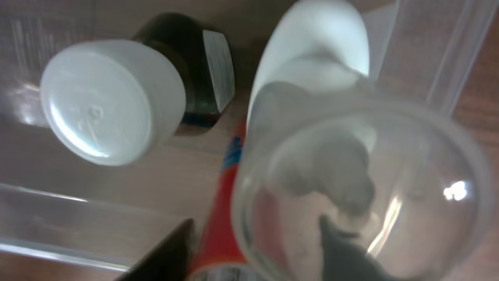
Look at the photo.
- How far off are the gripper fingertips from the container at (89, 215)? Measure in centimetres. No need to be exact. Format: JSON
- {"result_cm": 19}
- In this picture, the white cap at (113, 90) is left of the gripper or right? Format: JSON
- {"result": "left"}
